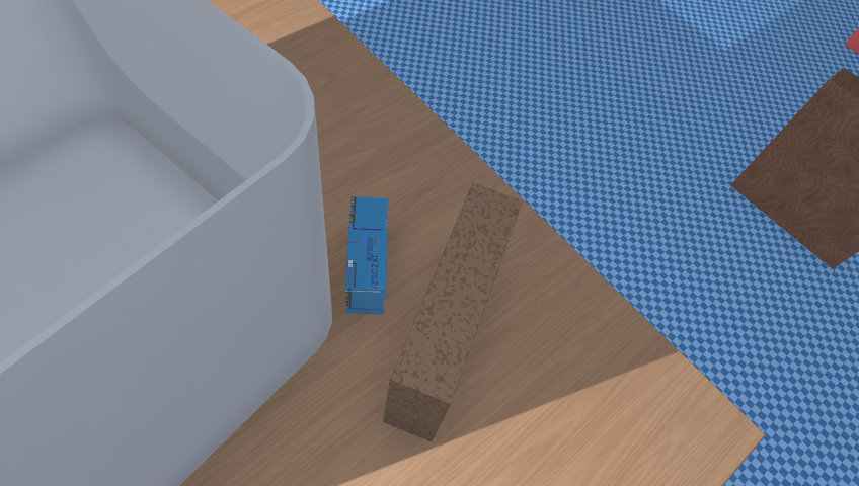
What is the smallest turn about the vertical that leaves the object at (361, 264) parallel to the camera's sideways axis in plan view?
~89 degrees
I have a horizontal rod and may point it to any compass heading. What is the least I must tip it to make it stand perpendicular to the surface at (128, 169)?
~90 degrees
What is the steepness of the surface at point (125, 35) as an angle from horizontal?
~90 degrees
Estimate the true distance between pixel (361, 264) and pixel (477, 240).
~11.8 cm
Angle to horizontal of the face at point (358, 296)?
~90 degrees
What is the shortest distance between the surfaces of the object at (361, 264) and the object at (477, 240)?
~3.9 cm
